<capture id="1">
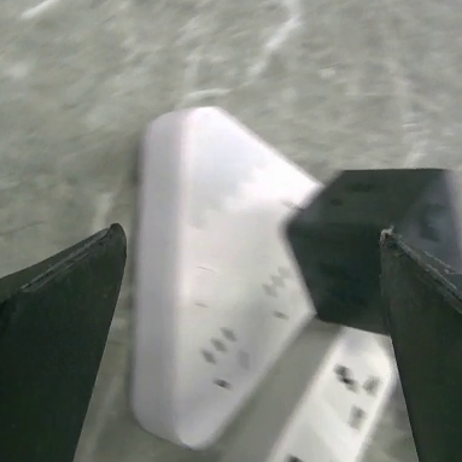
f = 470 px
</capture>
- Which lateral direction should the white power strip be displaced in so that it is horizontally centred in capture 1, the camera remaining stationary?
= left
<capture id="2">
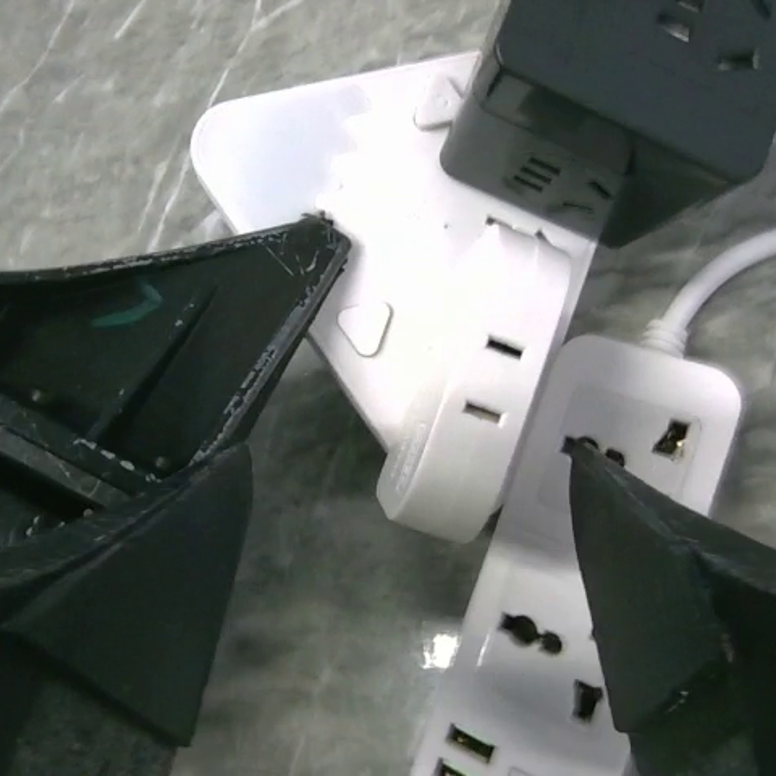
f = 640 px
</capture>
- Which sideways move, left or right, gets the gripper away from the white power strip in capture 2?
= left
